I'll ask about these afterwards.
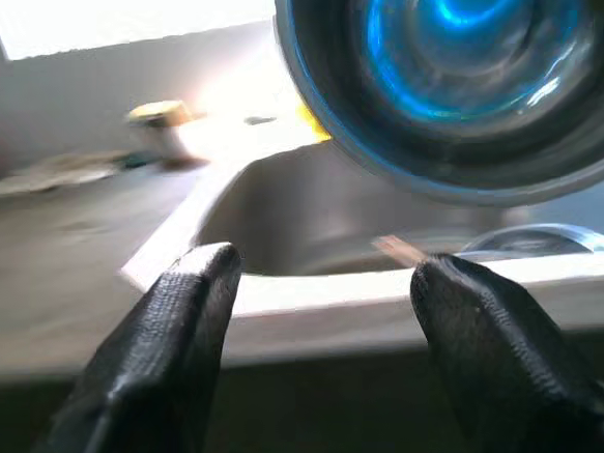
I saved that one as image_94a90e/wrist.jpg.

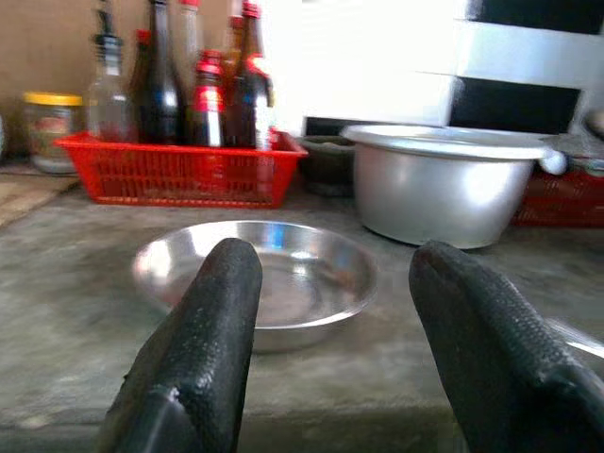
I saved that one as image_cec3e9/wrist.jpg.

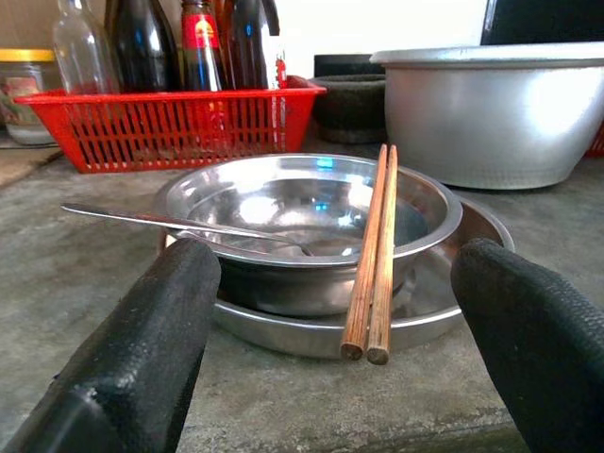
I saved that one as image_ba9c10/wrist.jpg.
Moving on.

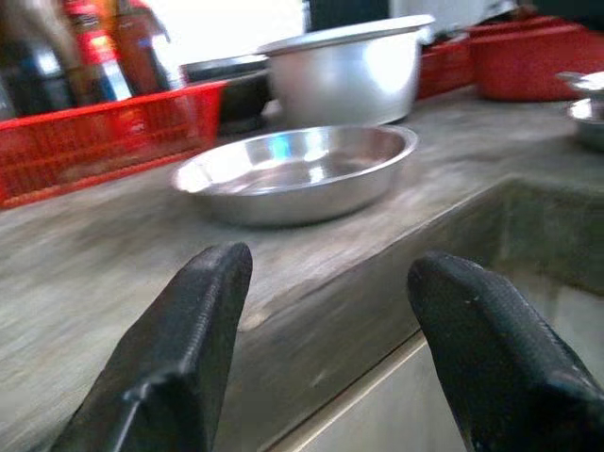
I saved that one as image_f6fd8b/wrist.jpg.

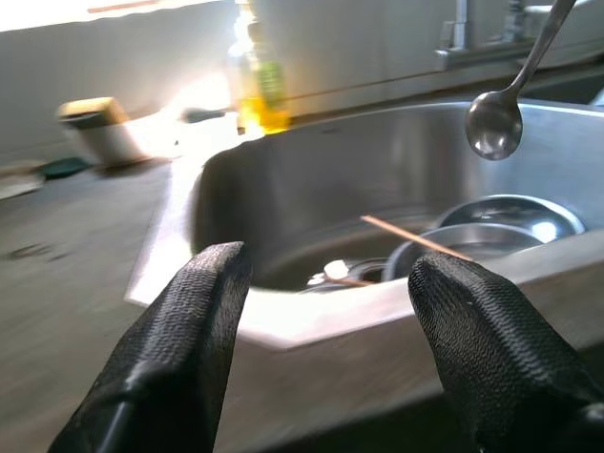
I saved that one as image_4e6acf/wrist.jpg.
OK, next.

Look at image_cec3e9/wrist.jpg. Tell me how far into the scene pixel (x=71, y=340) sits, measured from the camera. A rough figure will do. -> approximately 24cm
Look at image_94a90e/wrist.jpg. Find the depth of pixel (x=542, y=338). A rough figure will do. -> approximately 6cm
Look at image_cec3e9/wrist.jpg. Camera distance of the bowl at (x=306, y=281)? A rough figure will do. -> approximately 33cm
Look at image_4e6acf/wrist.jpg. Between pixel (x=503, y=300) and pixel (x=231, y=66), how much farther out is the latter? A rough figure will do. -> approximately 52cm
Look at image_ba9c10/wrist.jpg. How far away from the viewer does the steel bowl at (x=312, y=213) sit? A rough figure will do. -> approximately 25cm
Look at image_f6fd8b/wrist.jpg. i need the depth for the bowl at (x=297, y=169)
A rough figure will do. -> approximately 34cm
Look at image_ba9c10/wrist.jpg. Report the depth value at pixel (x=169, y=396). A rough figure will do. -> approximately 6cm
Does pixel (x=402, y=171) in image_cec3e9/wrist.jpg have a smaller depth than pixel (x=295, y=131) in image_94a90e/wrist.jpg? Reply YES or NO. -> YES
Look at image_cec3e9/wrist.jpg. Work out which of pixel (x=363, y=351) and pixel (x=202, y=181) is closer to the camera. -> pixel (x=363, y=351)
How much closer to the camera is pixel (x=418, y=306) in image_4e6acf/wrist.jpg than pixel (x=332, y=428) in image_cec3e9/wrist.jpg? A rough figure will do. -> 11cm
